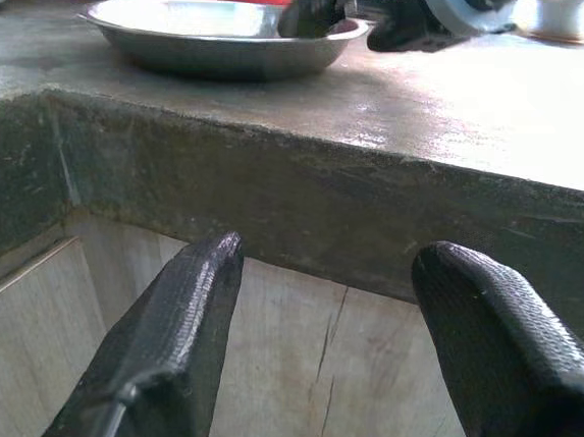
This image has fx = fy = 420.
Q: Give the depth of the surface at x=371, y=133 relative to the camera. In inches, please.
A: 7.4 in
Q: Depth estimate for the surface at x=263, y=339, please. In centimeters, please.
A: 30.2 cm
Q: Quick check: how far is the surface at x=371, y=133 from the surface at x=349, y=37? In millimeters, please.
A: 93 mm
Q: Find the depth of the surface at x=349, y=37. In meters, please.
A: 0.248 m
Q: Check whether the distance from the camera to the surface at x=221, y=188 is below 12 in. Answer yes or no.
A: Yes
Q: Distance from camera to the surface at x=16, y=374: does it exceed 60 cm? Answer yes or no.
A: No
